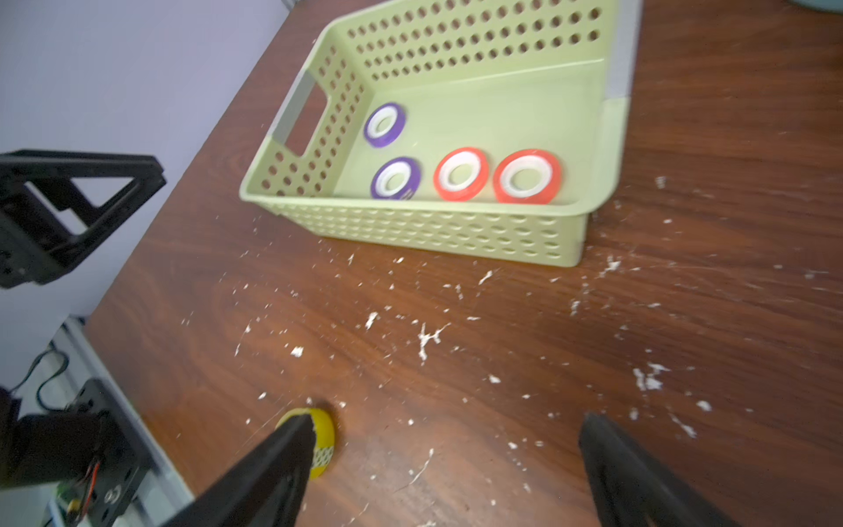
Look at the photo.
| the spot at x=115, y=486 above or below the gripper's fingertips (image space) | below |
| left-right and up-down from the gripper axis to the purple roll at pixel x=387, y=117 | left: 2.2 inches, then up: 3.1 inches |
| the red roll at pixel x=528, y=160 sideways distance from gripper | right: 3.2 inches |
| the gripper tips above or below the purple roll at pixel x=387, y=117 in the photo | below |
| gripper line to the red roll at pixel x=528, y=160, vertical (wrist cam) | up: 2.0 inches |
